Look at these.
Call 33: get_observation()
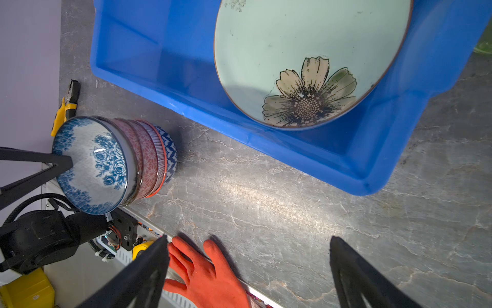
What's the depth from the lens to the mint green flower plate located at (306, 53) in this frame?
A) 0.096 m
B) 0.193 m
B)
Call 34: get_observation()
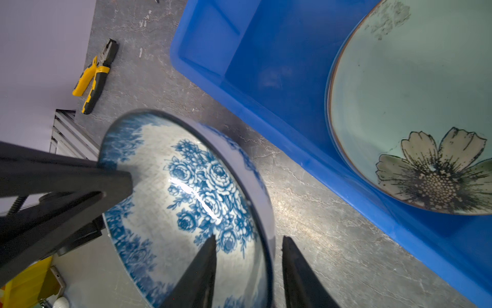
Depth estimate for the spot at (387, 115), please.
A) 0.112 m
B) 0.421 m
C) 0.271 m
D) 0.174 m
D)
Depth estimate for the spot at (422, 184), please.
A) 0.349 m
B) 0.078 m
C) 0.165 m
C)
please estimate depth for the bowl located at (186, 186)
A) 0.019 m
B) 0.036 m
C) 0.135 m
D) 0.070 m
C)
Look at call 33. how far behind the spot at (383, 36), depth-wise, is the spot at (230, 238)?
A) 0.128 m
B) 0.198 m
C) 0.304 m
A)
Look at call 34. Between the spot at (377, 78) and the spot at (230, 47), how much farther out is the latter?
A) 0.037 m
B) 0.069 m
B)
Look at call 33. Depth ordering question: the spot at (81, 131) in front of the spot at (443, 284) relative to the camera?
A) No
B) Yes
A)
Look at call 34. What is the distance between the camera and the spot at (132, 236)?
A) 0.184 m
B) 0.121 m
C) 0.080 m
B)
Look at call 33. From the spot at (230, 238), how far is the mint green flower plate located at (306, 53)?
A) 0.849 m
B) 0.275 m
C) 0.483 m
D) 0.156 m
B)
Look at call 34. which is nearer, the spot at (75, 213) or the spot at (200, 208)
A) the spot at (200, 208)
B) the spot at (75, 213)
B)
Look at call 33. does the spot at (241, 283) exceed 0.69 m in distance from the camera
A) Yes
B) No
B)
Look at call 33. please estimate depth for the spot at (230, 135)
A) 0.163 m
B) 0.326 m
A)
